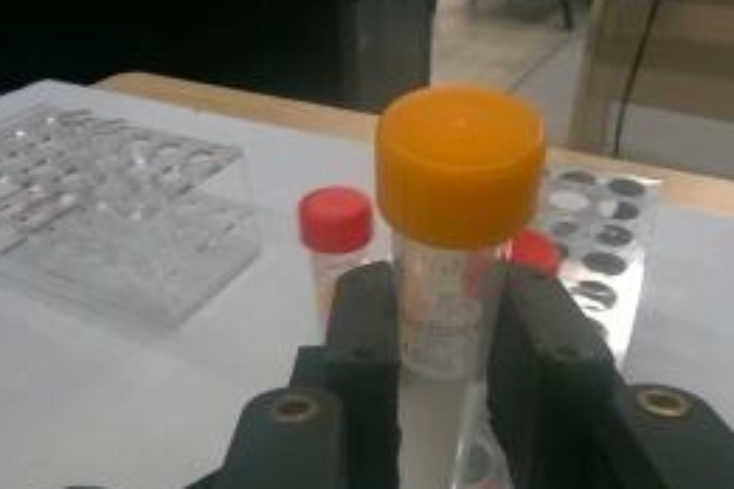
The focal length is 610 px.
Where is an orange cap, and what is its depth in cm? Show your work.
Location: (459, 136)
Opposite edges: (378, 167), (541, 167)
Apparent size = 541 − 378 = 163 px
Actual size ≈ 1.8 cm
Distance = focal length × actual size ÷ apparent size = 610 × 1.8 ÷ 163 = 6.7 cm
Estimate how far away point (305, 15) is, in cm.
148.3
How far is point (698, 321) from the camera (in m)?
0.338
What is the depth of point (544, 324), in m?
0.082
